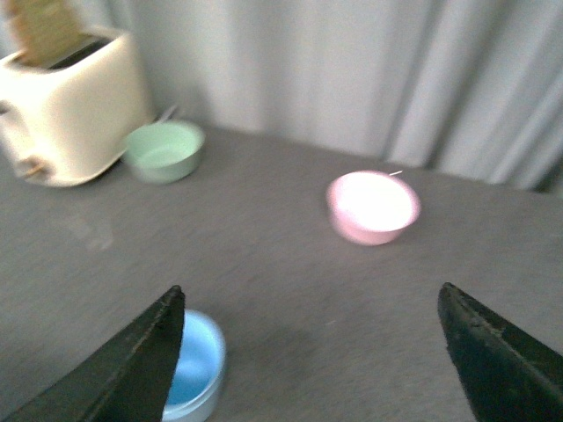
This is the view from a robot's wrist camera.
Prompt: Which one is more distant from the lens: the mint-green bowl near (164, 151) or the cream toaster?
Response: the mint-green bowl

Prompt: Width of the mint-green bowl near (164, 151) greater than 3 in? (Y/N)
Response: Y

